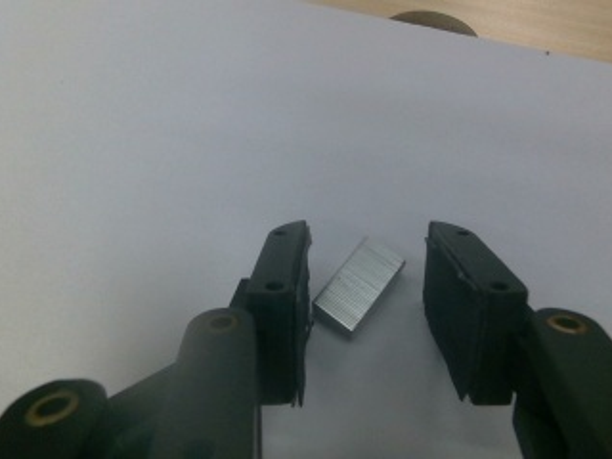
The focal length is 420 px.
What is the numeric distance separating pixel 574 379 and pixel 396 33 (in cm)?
14.9

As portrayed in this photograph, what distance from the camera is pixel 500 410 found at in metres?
0.095

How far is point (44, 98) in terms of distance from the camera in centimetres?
15.1

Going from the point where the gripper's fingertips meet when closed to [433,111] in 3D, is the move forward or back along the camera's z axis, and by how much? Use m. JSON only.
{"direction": "forward", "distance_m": 0.031}

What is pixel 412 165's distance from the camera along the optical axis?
131mm

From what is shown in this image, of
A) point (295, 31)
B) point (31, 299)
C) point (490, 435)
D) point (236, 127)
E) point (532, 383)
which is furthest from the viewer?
point (295, 31)

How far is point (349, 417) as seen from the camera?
0.097 m

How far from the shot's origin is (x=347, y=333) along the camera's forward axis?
0.105 meters

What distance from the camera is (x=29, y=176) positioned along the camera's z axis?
0.134 m

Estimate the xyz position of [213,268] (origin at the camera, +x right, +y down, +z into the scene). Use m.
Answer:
(-0.025, 0.011, 0.117)

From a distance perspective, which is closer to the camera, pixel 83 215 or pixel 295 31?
pixel 83 215

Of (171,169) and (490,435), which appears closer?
(490,435)

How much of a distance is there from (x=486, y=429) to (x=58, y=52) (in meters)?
0.190

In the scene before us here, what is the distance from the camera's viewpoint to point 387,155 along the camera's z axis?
0.134 metres

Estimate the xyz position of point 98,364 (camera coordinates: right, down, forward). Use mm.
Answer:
(-51, 33, 105)

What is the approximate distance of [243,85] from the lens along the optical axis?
5.96 inches

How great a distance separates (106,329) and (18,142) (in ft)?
0.250

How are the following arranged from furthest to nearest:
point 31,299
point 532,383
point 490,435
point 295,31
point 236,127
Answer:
point 295,31 > point 236,127 > point 31,299 > point 490,435 > point 532,383

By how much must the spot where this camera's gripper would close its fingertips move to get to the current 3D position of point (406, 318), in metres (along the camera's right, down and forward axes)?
(0.011, 0.017, -0.004)

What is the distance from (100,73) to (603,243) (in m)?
0.178

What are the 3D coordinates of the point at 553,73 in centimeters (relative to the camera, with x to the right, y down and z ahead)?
(9.3, -5.9, 15.0)

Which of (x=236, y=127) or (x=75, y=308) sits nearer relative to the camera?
(x=75, y=308)

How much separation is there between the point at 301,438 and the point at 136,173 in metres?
0.092

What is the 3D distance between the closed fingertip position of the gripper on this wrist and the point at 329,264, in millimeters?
10

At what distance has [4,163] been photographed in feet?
0.451

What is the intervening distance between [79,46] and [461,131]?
0.147 meters

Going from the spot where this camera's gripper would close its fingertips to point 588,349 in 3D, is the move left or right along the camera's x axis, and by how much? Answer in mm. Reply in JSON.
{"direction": "right", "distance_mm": 24}
